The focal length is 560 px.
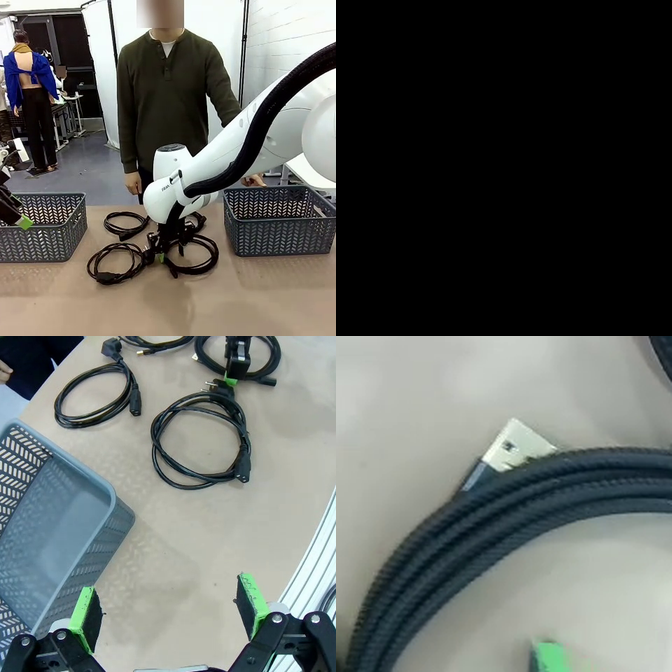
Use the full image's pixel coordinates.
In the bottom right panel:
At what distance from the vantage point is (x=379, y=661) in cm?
12.4

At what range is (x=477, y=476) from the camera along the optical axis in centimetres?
13.5

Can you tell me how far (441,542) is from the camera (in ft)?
0.404

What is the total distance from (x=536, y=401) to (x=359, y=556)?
5.9cm

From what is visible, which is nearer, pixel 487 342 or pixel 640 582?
pixel 487 342

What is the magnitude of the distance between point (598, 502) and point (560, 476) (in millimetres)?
11

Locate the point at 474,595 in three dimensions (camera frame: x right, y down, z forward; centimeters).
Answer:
(-0.8, 2.4, 14.5)

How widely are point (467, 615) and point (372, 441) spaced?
0.169ft

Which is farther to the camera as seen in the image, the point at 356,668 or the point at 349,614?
the point at 349,614

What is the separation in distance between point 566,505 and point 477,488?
0.021 meters

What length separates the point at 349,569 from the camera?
0.141 metres

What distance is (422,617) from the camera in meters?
0.123

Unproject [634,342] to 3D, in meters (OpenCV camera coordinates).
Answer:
(0.030, -0.039, 0.128)

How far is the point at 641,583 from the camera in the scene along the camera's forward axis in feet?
0.482

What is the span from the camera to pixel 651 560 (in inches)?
5.72

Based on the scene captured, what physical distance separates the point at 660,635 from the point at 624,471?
2.15 inches

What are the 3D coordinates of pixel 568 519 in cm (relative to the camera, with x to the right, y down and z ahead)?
(1.5, 0.4, 12.9)

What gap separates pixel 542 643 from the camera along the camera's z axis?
0.146 m

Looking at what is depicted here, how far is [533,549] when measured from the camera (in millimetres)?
142

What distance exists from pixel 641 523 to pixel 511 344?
2.23 inches
